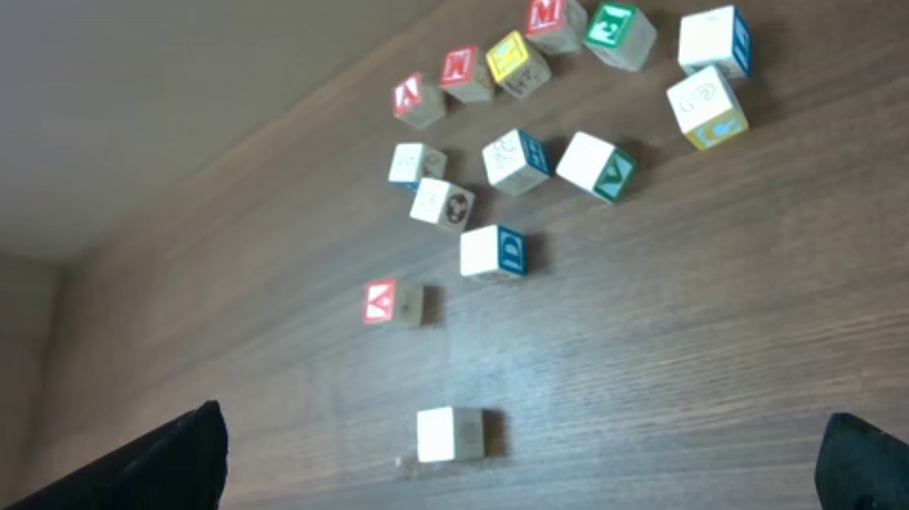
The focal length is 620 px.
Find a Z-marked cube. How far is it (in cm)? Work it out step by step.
Location: (596, 167)
Edges: (568, 150), (627, 184)
Size in the image = sqrt((627 - 568)**2 + (184 - 150)**2) = 68 px
True size ~ 4.2 cm
Depth = focal length * true size / size in the image = 620 * 4.2 / 68 = 38.3 cm
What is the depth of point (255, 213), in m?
0.639
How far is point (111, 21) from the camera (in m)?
0.523
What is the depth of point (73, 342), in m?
0.831
